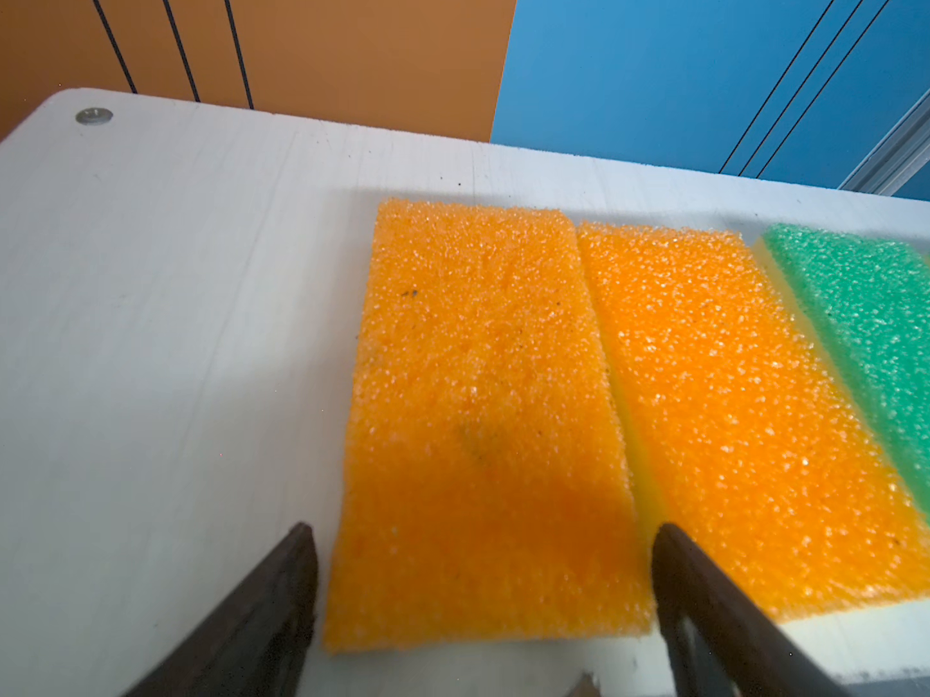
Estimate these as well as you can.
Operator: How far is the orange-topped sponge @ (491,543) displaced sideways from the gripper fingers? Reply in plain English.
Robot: From here, 0.2 cm right.
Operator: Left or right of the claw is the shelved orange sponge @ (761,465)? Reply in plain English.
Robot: Right.
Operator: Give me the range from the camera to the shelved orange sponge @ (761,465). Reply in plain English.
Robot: About 11.1 cm.
